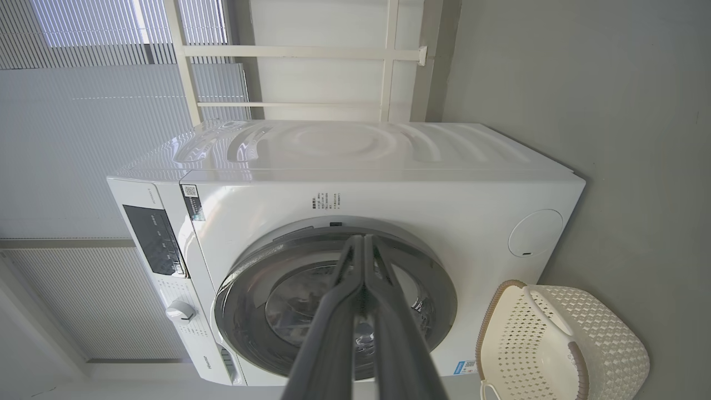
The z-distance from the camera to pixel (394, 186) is 41.9 centimeters.
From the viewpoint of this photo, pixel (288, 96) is 108.9 centimeters away.
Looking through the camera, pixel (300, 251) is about 40.3 centimeters away.
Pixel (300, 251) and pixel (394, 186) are 17.3 centimeters apart.
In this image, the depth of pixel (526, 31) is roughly 59.8 centimeters.
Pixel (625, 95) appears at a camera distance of 38.3 centimeters.
